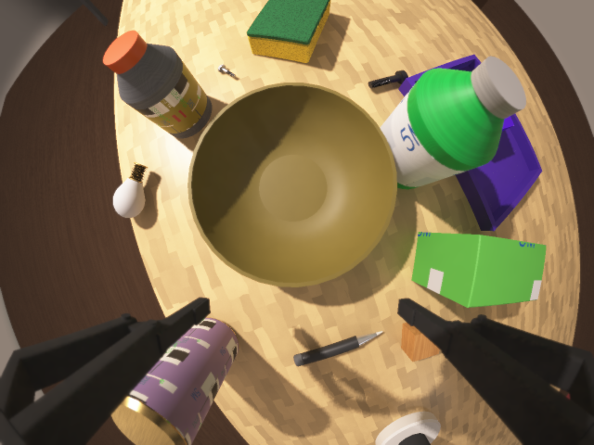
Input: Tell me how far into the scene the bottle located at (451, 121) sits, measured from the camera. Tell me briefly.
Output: Maybe 0.093 meters.
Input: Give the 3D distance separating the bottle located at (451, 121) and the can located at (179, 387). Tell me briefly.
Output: My estimate is 0.208 meters.
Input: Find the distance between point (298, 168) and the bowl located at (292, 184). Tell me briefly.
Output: Just about 0.016 meters.
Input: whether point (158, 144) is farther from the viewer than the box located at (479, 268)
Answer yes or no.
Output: Yes.
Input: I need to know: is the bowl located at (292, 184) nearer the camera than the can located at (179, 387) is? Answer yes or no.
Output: No.
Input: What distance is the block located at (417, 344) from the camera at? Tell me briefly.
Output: I'd estimate 0.168 meters.
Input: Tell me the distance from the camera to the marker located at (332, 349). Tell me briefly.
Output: 0.188 meters or so.
